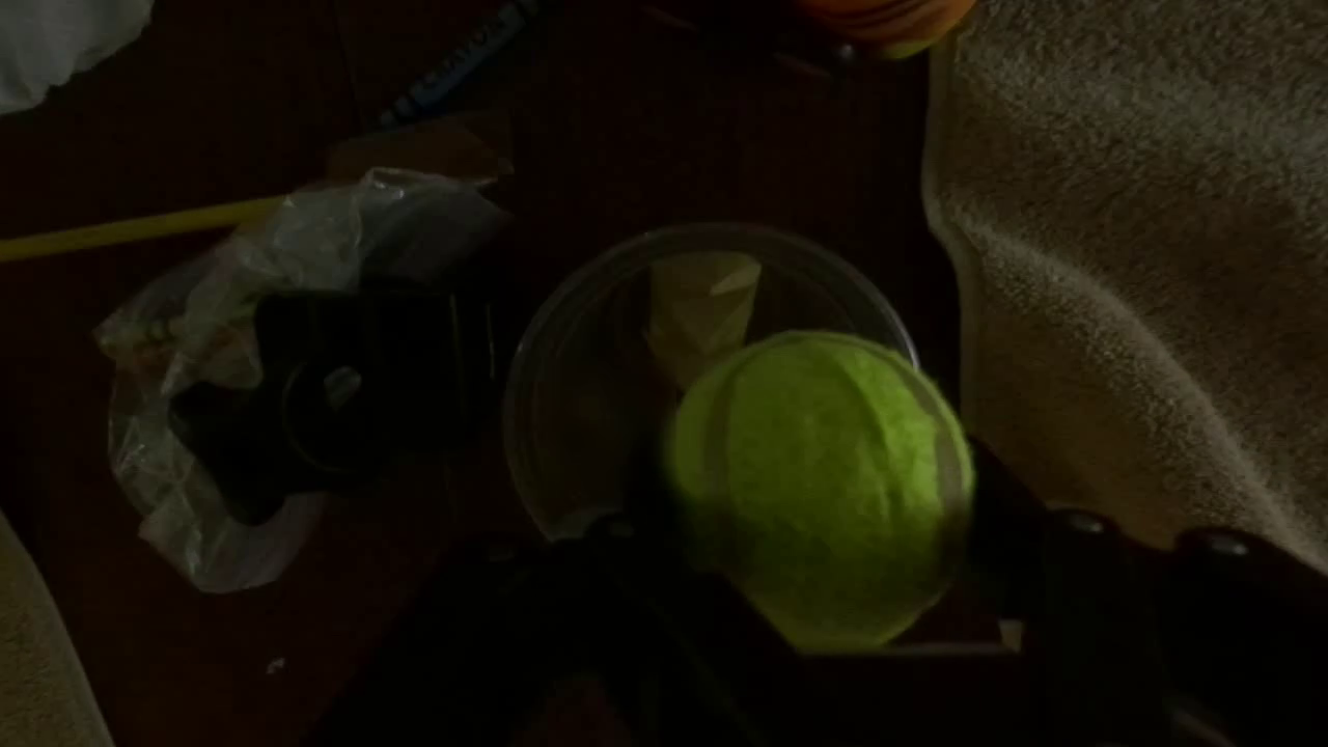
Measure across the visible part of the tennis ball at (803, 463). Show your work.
True span ~ 5.8 cm
Opposite edges: (700, 378), (947, 584)
Apparent span = sqrt((947 - 700)**2 + (584 - 378)**2) = 322 px
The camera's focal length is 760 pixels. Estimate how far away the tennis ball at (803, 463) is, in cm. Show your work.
Distance = focal length * true span / apparent span = 760 * 5.8 / 322 = 13.7 cm
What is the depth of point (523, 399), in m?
0.19
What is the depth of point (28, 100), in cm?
24.6
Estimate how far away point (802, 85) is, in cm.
24.9
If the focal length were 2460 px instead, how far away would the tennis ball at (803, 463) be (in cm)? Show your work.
Distance = focal length * true span / apparent span = 2460 * 5.8 / 322 = 44.3 cm
